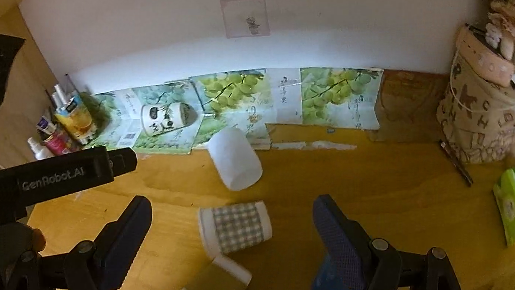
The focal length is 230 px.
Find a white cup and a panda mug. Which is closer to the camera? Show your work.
White cup: pixel (235, 158), depth: about 33.9 cm
Panda mug: pixel (167, 119), depth: about 45.0 cm
Depths: 33.9 < 45.0
Closer to the camera: white cup
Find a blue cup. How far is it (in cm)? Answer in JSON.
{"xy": [328, 285], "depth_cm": 19.0}
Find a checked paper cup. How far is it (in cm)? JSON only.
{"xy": [235, 228], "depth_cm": 25.5}
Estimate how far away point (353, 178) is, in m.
0.320
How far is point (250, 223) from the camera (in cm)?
25.9
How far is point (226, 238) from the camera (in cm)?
25.0
